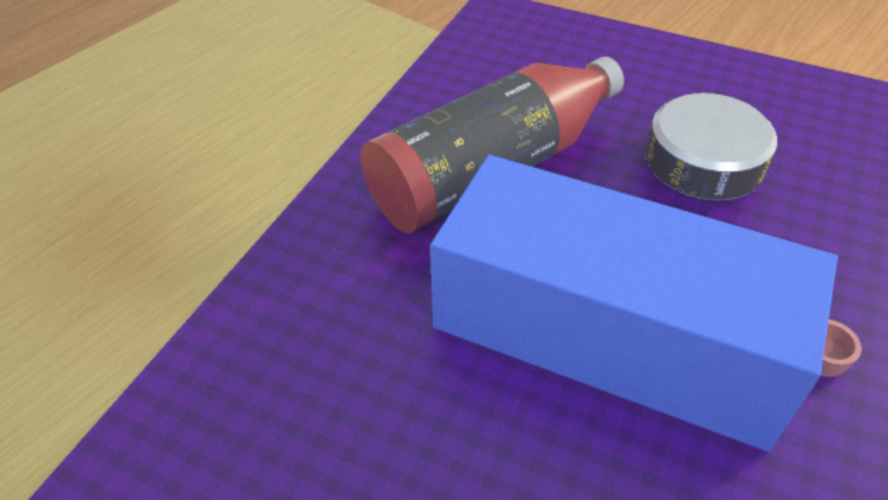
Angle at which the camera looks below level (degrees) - 48°
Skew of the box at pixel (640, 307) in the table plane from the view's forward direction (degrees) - 64°
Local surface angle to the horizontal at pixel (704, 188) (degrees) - 90°
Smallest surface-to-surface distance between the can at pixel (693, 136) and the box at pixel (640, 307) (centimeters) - 9 cm
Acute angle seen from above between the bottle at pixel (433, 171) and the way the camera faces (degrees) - 54°
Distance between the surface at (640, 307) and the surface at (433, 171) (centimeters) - 16 cm
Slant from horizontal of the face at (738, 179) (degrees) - 90°
